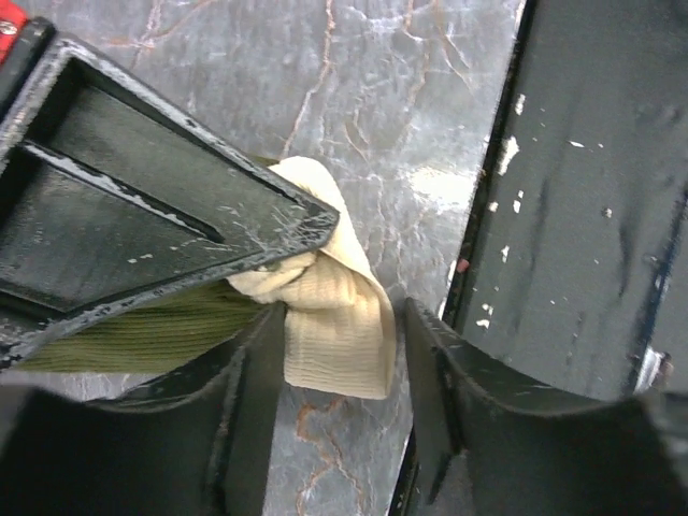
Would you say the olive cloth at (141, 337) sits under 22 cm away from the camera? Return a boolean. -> True
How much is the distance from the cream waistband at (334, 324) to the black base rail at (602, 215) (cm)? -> Straight line: 9.8 cm.
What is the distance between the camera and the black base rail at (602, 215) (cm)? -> Roughly 14.2 cm from the viewpoint.
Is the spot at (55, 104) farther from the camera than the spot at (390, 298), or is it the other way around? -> The spot at (390, 298), it's more distant.
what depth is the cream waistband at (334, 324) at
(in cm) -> Its depth is about 14.2 cm.
